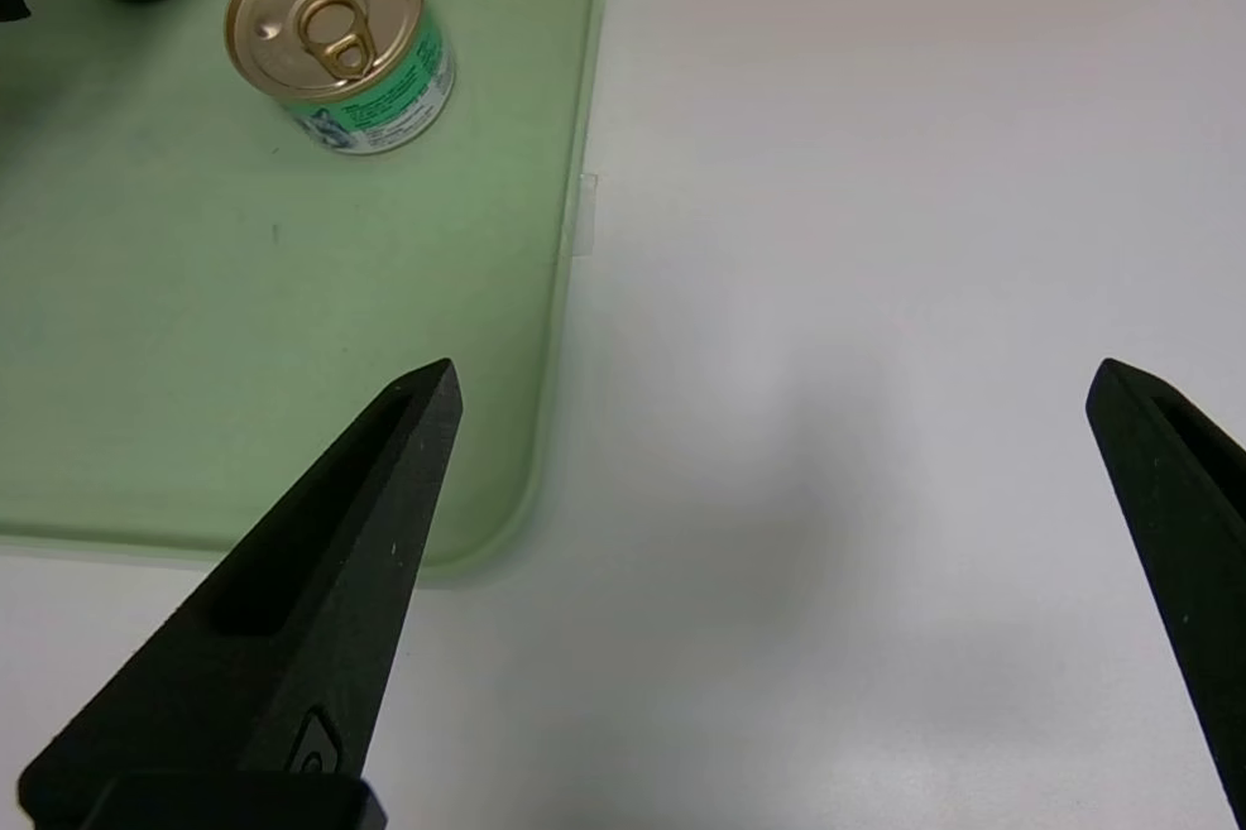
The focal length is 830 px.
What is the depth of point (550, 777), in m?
0.23
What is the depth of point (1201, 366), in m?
0.26
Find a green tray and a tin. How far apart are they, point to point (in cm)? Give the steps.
Green tray: pixel (185, 276), depth ~ 28.4 cm
Tin: pixel (336, 46), depth ~ 26.3 cm
Difference across the image ~ 9.4 cm
Depth difference = 28.4 - 26.3 = 2.1 cm
Straight-line distance = sqrt(difference across the image**2 + depth difference**2) = sqrt(9.4**2 + 2.1**2) = 9.6 cm
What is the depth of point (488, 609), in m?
0.25
